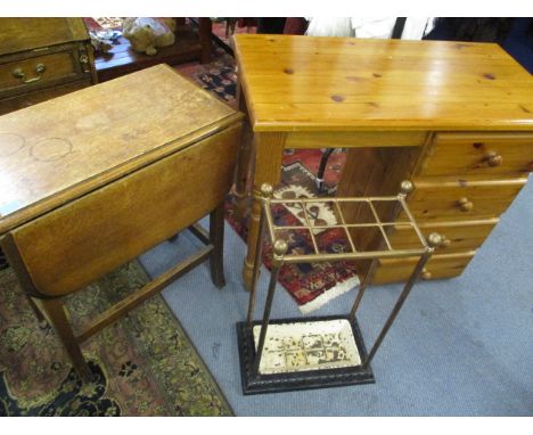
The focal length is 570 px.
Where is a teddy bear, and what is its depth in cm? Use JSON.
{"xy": [148, 34], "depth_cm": 298.8}
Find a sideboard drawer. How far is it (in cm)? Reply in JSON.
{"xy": [461, 198], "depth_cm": 184.9}
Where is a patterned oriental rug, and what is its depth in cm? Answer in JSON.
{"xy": [290, 187], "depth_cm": 251.1}
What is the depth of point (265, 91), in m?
1.621
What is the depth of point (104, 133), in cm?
154.6
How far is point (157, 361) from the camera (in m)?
1.874
